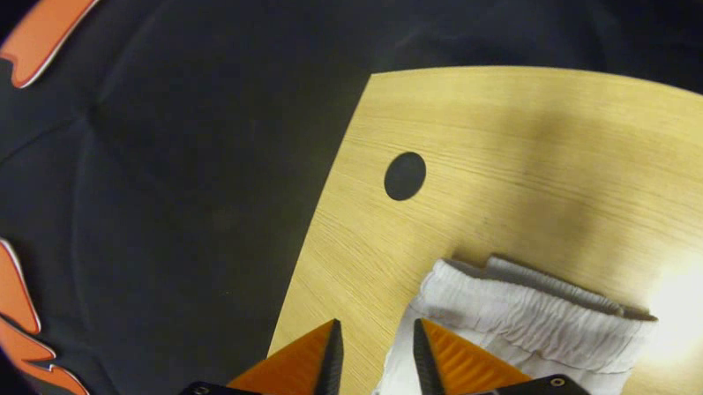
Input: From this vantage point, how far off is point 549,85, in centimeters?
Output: approx. 15.2 cm
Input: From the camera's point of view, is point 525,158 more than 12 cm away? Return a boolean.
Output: true
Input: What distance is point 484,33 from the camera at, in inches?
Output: approx. 14.8 in
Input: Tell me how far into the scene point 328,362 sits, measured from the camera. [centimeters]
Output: approx. 9.5 cm
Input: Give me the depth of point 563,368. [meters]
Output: approx. 0.087 m
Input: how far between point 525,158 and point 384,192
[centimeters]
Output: approx. 13.4 cm
